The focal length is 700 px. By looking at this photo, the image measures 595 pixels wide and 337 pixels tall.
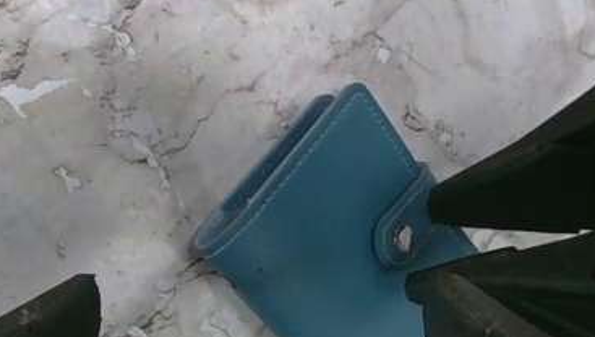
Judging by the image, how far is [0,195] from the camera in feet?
0.61

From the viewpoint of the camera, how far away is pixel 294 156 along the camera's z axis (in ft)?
0.73

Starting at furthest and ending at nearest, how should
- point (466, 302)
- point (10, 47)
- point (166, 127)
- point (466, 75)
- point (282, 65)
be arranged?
point (466, 75) > point (282, 65) > point (166, 127) > point (10, 47) > point (466, 302)

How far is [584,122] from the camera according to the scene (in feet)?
0.61

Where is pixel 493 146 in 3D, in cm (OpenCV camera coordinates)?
(8.4, -0.9, 30.4)

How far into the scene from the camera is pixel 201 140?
22.1cm

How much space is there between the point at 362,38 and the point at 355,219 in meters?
0.07

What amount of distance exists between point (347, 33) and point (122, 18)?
0.09 meters

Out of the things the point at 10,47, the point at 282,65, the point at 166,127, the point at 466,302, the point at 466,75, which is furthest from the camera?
the point at 466,75

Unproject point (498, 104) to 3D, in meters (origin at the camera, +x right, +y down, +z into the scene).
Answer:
(0.087, -0.027, 0.305)

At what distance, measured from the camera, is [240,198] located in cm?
22.6

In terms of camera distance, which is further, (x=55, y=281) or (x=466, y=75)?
(x=466, y=75)

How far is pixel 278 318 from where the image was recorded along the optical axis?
0.22 m

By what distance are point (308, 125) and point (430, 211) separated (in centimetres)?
5.1

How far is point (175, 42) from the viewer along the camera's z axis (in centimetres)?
21.6

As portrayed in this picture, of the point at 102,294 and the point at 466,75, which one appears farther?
the point at 466,75

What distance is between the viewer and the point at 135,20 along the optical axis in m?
0.21

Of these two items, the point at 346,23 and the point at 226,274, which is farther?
the point at 346,23

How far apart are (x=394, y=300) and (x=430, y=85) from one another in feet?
0.29

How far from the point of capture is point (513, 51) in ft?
1.02

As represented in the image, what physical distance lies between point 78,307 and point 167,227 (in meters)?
0.08

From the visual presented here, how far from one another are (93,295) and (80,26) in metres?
0.09

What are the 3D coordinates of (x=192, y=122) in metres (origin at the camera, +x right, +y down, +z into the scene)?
(-0.033, -0.014, 0.219)
